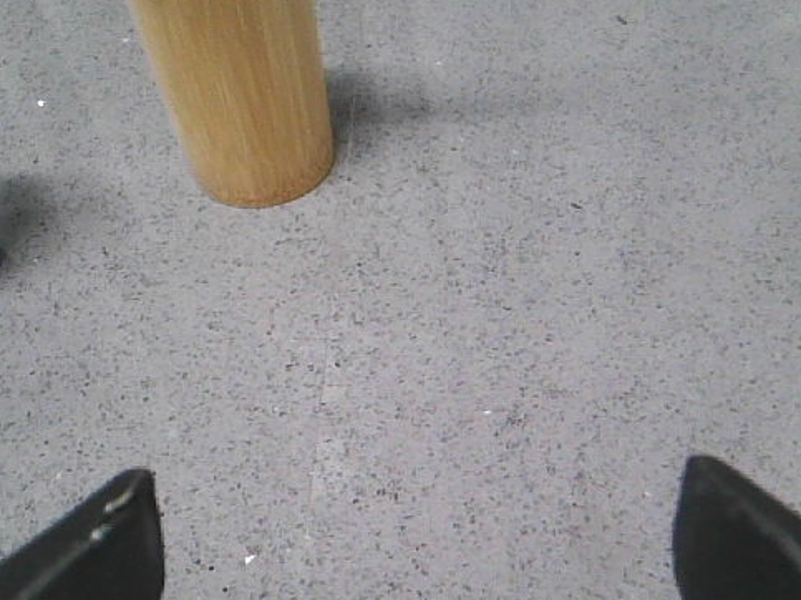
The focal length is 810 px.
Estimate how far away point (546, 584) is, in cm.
30.1
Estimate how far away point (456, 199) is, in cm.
43.3
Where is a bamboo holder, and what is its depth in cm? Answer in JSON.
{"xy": [228, 22], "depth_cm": 34.7}
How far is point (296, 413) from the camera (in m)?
0.353
